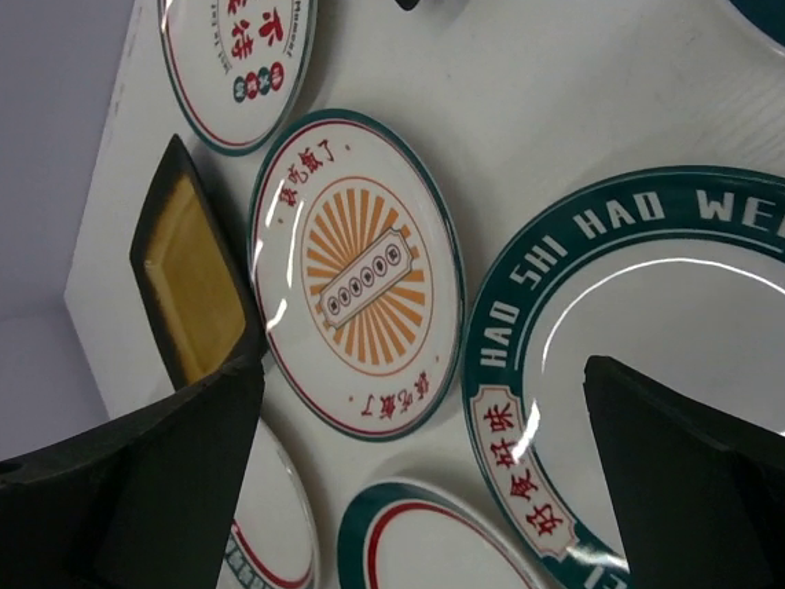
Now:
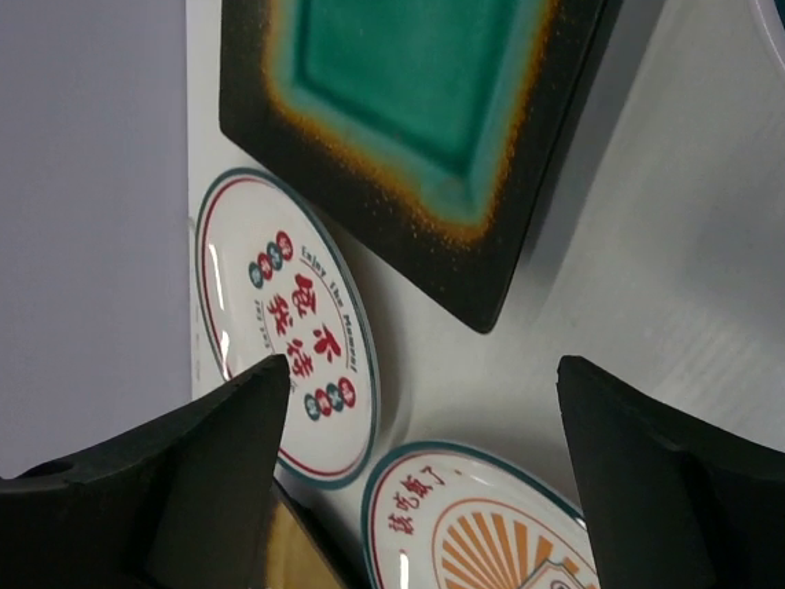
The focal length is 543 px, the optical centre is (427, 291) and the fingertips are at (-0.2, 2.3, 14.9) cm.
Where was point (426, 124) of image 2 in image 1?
out of view
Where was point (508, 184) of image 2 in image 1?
out of view
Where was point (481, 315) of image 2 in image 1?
out of view
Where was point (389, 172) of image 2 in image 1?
out of view
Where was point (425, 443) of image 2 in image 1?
[330, 112]
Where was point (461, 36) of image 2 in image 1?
out of view
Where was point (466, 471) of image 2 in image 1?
[355, 147]
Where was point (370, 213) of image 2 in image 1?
out of view
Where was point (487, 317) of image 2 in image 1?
out of view
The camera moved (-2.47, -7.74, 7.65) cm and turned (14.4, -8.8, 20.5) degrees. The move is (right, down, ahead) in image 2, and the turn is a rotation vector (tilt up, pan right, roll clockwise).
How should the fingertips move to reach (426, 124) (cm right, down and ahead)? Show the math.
Same point in image 1: out of view, so can't triangulate
Estimated depth ≈ 22.0 cm
Right of the camera = (x − centre x) × depth / focal length = (426 − 427) × 22.0 / 543 = 0.0 cm
Down from the camera = (y − centre y) × depth / focal length = (124 − 291) × 22.0 / 543 = -6.8 cm
From the fingertips = (right, down, depth) − fingertips = (0.0, -6.8, 22.0) − (-0.2, 2.3, 14.9) = (0.2, -9.1, 7.1) cm
If I closed now, would that point be between the fingertips? no
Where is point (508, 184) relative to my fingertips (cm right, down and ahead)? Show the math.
Same point in image 1: out of view, so can't triangulate
Estimated depth ≈ 19.4 cm
Right of the camera = (x − centre x) × depth / focal length = (508 − 427) × 19.4 / 543 = 2.9 cm
Down from the camera = (y − centre y) × depth / focal length = (184 − 291) × 19.4 / 543 = -3.8 cm
From the fingertips = (right, down, depth) − fingertips = (2.9, -3.8, 19.4) − (-0.2, 2.3, 14.9) = (3.1, -6.1, 4.5) cm
If I closed now, would that point be between the fingertips? no
